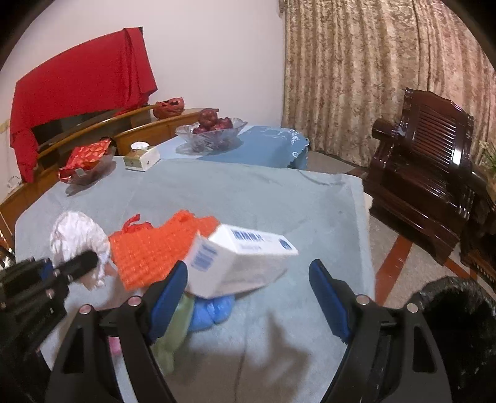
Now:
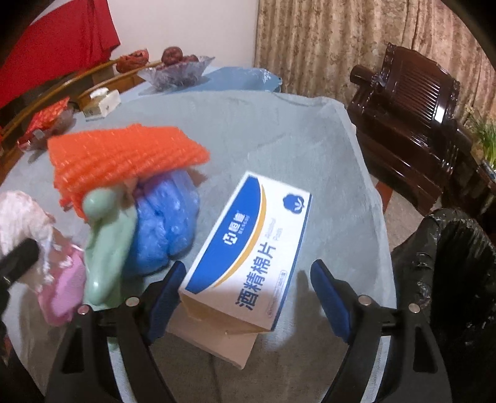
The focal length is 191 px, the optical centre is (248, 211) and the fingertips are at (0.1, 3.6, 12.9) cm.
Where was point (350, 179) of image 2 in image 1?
[351, 267]
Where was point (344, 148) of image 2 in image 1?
[352, 235]
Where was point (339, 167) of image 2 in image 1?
[346, 254]
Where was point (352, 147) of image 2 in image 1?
[358, 234]
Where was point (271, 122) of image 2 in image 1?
[296, 204]
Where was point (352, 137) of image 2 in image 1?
[362, 222]
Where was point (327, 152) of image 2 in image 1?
[338, 238]
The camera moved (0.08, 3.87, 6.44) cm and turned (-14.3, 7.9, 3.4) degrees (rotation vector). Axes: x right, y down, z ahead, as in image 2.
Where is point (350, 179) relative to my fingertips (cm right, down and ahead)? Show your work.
Same point in image 1: (351, 267)
Lens distortion: too large to triangulate
Depth: about 17.0 cm
Right of the camera: about 10.2 cm
Down from the camera: about -3.1 cm
From the fingertips = (right, down, depth) - fingertips = (10.2, -3.1, 17.0) - (0.1, 3.6, 12.9) = (10.1, -6.7, 4.1) cm
Between the fingers? no
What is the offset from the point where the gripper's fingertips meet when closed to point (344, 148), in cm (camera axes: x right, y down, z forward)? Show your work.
Same point in image 1: (352, 235)
Lens distortion: too large to triangulate
Depth: about 19.9 cm
Right of the camera: about 11.6 cm
Down from the camera: about -7.5 cm
From the fingertips = (right, down, depth) - fingertips = (11.6, -7.5, 19.9) - (0.1, 3.6, 12.9) = (11.5, -11.1, 7.0) cm
Between the fingers? no
